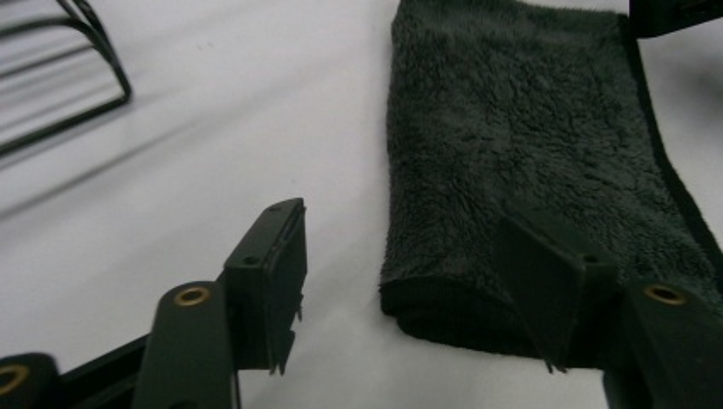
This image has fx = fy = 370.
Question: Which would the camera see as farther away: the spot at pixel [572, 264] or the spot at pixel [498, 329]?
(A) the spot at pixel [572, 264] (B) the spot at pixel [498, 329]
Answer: (B)

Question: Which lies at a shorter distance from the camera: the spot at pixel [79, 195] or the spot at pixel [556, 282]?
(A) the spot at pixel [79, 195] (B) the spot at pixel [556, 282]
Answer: (B)

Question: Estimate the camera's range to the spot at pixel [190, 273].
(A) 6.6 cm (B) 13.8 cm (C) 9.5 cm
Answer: (B)

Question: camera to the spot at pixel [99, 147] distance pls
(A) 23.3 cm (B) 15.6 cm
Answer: (B)

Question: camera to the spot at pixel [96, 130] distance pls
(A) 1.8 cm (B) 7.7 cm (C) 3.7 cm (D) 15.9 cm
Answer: (D)

